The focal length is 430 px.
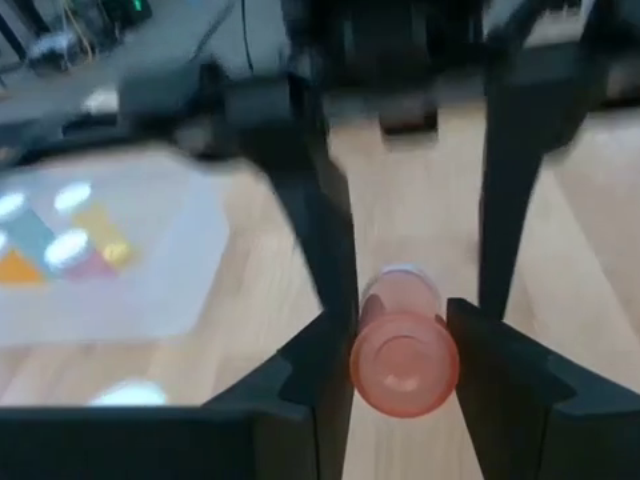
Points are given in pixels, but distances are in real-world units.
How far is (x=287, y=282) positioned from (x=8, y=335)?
0.606ft

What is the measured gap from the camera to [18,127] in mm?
2999

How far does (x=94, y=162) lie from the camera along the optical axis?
0.50 m

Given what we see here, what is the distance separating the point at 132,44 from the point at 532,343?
14.680ft

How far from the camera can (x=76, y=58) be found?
3.79 meters

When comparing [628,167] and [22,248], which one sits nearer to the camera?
[628,167]

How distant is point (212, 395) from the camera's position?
9.81 inches

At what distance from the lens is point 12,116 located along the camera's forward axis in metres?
3.17

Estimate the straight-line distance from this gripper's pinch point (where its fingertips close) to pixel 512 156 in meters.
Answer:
0.05

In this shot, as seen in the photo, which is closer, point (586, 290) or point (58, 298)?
point (586, 290)

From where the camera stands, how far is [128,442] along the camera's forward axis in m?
0.04

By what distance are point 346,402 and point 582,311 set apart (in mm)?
199

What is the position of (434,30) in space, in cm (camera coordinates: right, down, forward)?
(3.4, -6.2, 12.5)

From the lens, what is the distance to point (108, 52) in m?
3.82

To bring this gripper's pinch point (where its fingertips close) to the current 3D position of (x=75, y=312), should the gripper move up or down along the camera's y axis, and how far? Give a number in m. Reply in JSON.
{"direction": "down", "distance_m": 0.023}

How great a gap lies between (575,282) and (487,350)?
0.20 m

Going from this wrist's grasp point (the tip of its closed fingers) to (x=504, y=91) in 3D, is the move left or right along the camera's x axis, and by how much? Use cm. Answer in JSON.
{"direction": "right", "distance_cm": 2.6}

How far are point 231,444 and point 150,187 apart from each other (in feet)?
1.10

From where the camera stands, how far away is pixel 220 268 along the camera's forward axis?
325mm

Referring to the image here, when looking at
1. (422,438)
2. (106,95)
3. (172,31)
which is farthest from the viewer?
(172,31)

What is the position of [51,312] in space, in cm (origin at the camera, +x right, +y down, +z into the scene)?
(-16.0, 4.4, 27.3)

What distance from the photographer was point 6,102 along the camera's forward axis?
343.9 cm

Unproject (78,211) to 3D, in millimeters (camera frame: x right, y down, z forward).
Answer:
(-167, -20, 317)

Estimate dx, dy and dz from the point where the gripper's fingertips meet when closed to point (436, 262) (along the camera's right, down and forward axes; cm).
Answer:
(5.6, -0.6, 17.1)

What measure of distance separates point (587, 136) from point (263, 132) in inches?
12.72

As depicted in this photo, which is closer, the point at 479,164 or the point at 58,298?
the point at 58,298

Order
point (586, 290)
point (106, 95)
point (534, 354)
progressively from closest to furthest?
point (534, 354), point (586, 290), point (106, 95)
